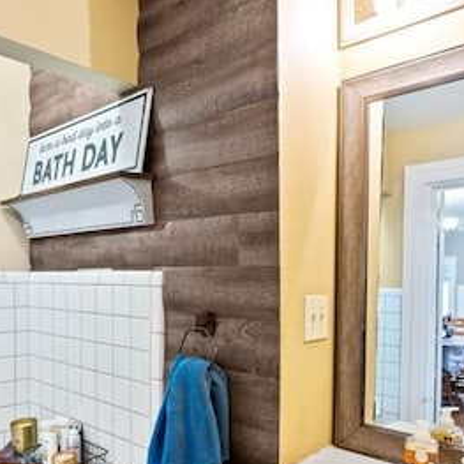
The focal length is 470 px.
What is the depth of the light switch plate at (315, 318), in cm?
142.0
